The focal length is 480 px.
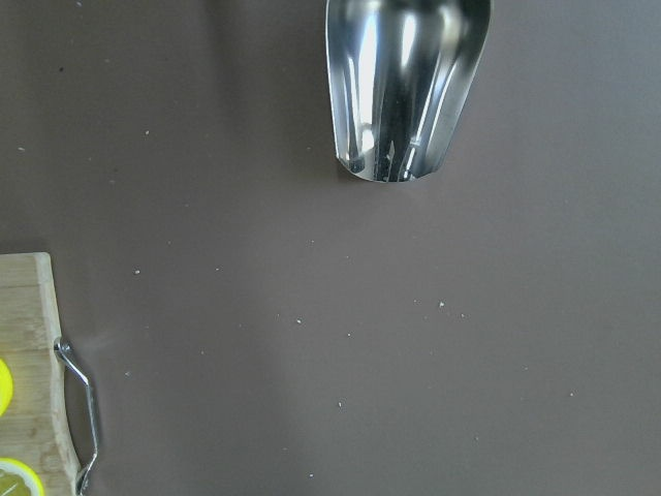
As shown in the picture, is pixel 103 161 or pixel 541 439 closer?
pixel 103 161

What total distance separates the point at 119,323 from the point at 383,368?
0.19m

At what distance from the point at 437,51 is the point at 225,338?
239 mm

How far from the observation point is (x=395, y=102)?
0.30 m

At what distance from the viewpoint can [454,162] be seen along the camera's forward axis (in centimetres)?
33.1

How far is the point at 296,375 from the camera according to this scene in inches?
13.69

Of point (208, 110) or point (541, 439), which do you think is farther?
point (541, 439)

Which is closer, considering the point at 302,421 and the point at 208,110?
the point at 208,110

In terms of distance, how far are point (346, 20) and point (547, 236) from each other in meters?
0.20

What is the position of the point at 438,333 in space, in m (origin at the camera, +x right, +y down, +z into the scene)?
(0.077, 0.063, 0.346)

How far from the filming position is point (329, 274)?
1.112 feet

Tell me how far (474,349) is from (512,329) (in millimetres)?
31

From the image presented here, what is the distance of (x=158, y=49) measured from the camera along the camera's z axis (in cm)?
31.7

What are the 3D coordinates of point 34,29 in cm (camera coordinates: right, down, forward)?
(-19.6, -14.3, 31.3)

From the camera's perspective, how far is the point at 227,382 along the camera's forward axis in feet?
1.14

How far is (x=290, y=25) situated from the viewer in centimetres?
31.7

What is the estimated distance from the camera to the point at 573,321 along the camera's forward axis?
0.35 metres

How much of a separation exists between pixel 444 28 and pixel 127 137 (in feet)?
0.71

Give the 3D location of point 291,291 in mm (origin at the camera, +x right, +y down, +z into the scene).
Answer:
(-28, 32, 340)

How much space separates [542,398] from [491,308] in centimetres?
8.0

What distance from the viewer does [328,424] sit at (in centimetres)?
35.3
